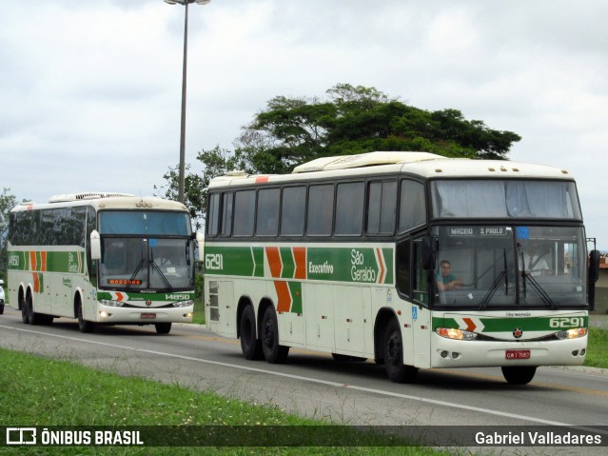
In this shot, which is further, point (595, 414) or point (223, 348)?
point (223, 348)

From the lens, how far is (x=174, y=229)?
34280 mm

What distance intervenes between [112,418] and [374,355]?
7941mm

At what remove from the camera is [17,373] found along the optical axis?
17264 millimetres

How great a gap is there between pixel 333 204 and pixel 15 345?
9.62m

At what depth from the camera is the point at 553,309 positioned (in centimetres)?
1828

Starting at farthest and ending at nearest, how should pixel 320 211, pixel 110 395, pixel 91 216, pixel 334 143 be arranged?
pixel 334 143, pixel 91 216, pixel 320 211, pixel 110 395

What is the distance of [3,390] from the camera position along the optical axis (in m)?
15.1

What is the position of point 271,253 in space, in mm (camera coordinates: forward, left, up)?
(23812, 586, -465)

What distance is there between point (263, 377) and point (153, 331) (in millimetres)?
16882

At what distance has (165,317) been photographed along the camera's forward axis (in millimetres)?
34030

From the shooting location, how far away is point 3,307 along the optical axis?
49.9 m

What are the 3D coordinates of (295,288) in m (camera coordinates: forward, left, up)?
(23.03, 0.15, -1.07)

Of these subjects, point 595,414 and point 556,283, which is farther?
point 556,283

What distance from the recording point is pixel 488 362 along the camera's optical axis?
18.0 m

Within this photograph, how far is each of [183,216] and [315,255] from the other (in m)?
12.8

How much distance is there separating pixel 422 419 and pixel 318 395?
3.24 m

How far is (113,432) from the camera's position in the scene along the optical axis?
463 inches

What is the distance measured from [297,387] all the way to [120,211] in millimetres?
16338

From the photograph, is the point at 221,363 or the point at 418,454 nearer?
the point at 418,454

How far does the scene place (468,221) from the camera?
18298 mm

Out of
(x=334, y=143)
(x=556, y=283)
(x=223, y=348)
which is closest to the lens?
(x=556, y=283)

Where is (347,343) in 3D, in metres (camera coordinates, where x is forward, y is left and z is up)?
(21.14, -0.70, -1.85)
